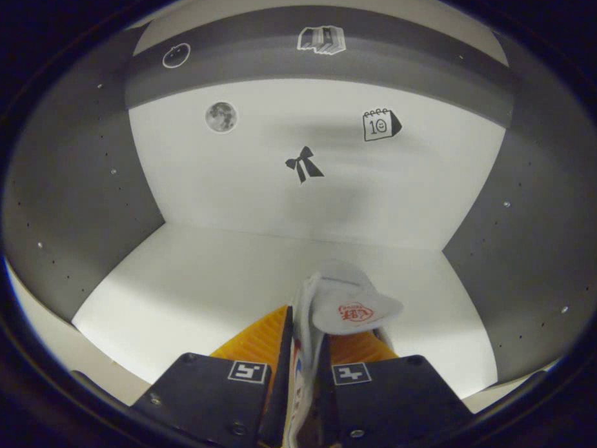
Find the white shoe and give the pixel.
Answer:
[344, 307]

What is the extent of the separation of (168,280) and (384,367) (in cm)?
25.4

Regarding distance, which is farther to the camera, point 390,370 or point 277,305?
point 277,305

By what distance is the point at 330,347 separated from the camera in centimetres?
9.2

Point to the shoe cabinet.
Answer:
(86,184)

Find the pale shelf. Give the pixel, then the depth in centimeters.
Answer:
(202,281), 22.3 centimeters

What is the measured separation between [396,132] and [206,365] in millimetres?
257

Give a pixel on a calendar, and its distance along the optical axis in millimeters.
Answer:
(381,124), 178 millimeters

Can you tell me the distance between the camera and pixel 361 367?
0.210ft

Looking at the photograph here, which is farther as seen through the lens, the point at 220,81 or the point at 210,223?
the point at 210,223

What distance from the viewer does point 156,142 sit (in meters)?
0.222

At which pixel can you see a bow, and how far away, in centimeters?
(312,170), 23.1 centimeters

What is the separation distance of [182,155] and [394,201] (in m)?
0.289

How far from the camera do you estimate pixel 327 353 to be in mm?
85

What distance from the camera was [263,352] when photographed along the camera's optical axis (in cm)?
8.6

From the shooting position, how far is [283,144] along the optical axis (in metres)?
0.213

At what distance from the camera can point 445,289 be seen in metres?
0.218

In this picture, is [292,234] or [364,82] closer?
[364,82]

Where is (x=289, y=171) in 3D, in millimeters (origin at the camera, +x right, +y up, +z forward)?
(-11, 70, 236)

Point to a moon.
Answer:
(221, 116)

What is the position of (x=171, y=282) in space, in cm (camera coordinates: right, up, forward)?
(-16.0, -8.2, 21.4)

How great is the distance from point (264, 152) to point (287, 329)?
202 mm

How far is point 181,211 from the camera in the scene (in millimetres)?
313
